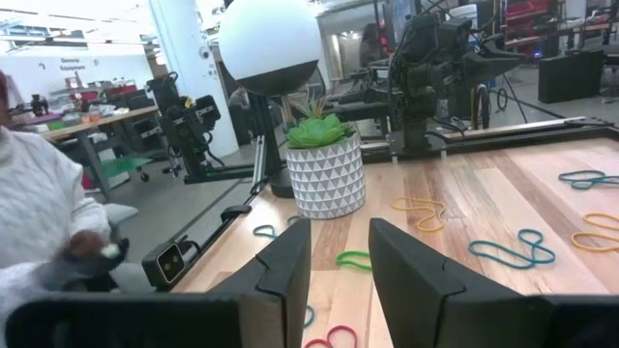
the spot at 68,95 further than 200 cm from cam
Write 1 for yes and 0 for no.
1

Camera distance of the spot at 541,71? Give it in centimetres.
359.9

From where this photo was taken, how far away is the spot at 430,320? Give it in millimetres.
63

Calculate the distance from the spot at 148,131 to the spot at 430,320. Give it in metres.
4.789

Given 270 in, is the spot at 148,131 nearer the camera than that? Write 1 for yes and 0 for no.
1

